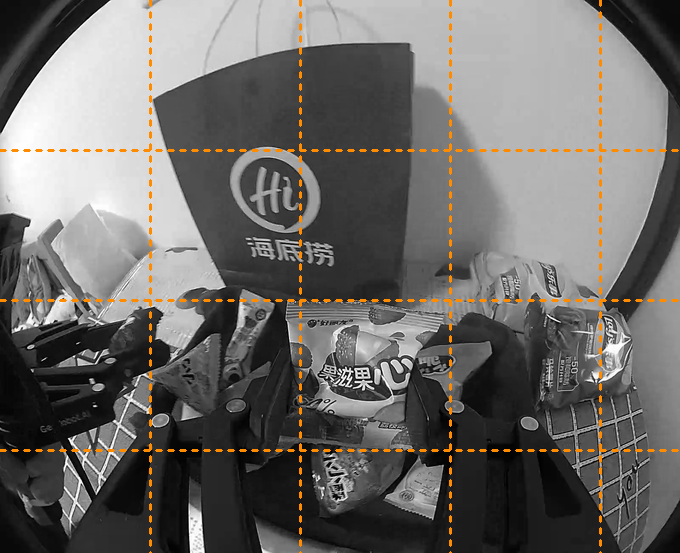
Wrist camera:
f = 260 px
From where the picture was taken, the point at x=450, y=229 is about 335 mm away.
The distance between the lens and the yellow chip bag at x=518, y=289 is 253 mm.
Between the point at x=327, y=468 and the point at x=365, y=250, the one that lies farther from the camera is the point at x=365, y=250.
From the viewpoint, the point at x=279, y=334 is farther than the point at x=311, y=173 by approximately 91 mm.
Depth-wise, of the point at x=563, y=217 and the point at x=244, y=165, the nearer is the point at x=244, y=165.
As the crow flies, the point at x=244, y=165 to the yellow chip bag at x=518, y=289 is 307 mm.
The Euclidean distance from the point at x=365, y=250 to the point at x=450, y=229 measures 169 mm.
